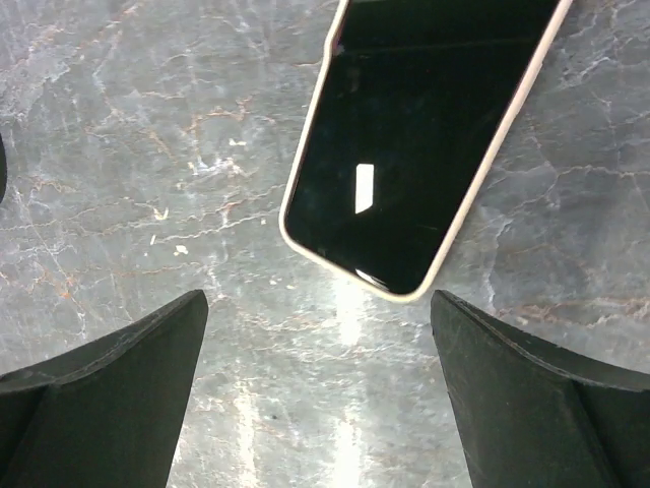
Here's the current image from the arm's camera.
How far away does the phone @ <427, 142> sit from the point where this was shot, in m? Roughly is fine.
0.15
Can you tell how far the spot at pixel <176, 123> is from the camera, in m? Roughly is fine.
0.21
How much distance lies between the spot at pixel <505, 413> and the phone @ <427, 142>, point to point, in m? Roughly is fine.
0.10
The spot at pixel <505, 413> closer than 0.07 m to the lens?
No.
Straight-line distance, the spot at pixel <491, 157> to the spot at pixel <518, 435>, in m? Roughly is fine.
0.10
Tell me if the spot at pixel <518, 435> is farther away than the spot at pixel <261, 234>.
No.
